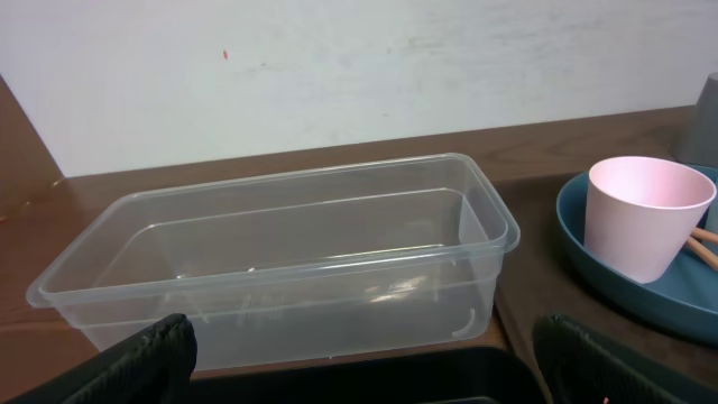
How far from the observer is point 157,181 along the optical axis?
58.3 cm

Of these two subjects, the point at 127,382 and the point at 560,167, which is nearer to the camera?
the point at 127,382

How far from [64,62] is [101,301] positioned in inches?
20.01

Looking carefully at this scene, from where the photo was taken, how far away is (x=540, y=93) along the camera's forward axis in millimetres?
568

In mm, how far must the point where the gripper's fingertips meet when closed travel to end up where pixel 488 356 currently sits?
162

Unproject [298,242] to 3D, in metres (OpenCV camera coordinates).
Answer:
(-0.062, 0.039, 0.358)

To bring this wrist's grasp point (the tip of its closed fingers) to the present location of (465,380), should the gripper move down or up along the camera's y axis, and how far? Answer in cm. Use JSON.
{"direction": "down", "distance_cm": 8.1}

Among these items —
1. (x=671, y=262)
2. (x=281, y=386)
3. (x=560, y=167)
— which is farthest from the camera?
(x=560, y=167)

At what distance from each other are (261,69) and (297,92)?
62 mm

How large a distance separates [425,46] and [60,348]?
1.800ft

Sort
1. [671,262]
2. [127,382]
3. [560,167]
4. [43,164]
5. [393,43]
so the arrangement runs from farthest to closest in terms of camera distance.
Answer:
[43,164] > [393,43] > [560,167] > [671,262] > [127,382]

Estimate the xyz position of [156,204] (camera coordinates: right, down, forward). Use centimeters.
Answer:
(-18.7, 0.2, 33.0)

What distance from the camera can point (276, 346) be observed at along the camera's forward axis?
0.27m

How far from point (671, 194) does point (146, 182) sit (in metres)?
0.66

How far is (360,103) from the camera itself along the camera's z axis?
0.58m

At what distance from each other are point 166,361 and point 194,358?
1.5 centimetres

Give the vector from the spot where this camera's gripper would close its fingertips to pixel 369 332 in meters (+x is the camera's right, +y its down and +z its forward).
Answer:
(0.007, 0.060, 0.166)

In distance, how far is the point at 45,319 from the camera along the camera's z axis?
346mm

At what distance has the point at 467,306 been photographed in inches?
9.99

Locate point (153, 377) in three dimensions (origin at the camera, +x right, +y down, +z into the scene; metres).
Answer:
(-0.045, 0.038, 0.078)

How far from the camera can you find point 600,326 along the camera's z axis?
10.53 inches

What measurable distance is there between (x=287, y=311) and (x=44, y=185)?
612mm

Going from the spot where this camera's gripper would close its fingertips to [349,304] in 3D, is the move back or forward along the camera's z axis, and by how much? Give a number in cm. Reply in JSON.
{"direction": "forward", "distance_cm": 14.7}

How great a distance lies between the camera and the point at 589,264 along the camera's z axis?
273 millimetres

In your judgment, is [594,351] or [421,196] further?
[421,196]

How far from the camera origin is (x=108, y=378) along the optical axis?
6.4 centimetres
